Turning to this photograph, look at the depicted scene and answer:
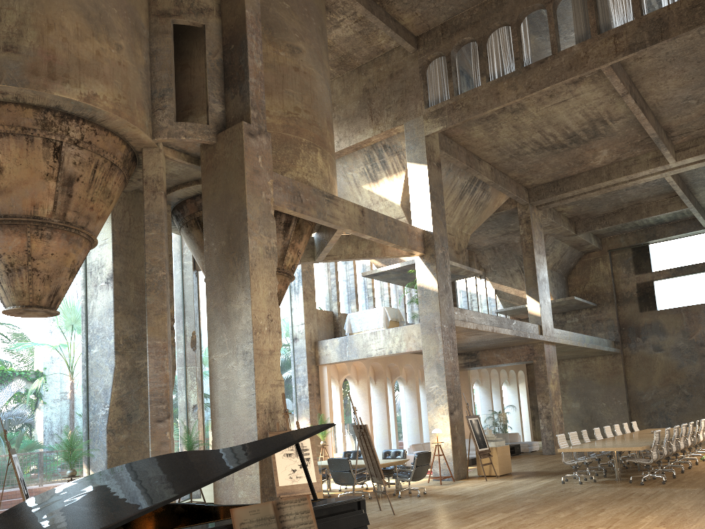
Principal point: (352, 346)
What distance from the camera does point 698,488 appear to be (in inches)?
428

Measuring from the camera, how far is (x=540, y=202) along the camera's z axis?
21406mm

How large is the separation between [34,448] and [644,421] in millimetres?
35576

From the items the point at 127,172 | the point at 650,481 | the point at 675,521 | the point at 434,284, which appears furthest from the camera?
the point at 434,284

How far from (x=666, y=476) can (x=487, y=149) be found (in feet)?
34.2

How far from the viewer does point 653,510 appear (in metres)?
8.95

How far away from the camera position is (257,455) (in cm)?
246

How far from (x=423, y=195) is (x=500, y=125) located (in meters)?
3.24

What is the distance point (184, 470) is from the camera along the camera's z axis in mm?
2521

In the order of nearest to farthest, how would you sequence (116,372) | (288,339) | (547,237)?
(116,372), (547,237), (288,339)

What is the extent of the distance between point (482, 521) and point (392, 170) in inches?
448

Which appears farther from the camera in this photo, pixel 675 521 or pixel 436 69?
pixel 436 69

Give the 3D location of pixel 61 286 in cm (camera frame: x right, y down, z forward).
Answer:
(-464, -96, 964)

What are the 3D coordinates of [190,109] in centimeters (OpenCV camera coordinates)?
(-320, -466, 1194)

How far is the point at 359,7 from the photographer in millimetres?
14135

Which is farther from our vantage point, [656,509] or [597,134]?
[597,134]

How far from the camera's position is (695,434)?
1533 cm

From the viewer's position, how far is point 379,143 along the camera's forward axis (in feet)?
56.1

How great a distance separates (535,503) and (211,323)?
6.28m

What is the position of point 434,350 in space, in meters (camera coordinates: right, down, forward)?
(2.05, 0.11, 15.17)

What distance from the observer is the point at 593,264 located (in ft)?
95.0

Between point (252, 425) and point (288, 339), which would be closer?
point (252, 425)

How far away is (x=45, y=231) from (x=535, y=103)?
1220 cm
